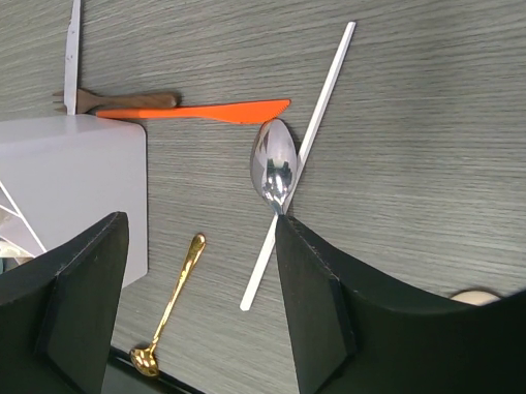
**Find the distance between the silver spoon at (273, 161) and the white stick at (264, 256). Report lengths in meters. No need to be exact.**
~0.07m

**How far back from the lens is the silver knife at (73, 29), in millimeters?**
Looks like 360mm.

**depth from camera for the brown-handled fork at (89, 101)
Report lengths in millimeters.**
The brown-handled fork at (89, 101) sits about 366mm away.

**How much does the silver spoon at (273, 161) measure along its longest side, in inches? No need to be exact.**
Best guess, 2in.

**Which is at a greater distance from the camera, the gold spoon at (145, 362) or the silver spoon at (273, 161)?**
I think the gold spoon.

